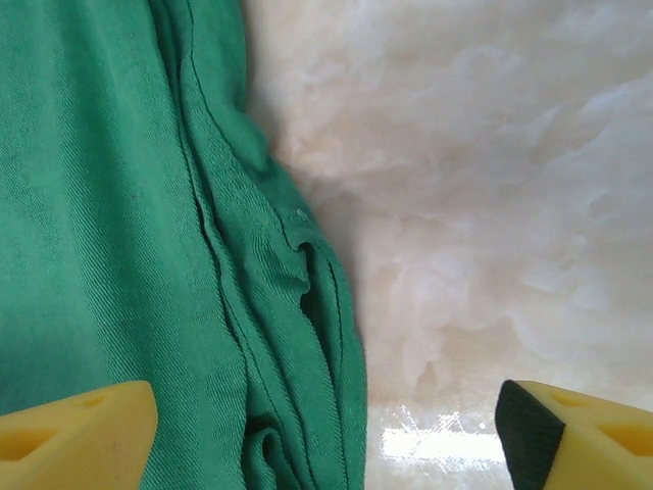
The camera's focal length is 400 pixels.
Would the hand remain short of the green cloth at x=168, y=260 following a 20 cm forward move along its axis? No.
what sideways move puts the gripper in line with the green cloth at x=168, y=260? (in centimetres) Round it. 8 to the left
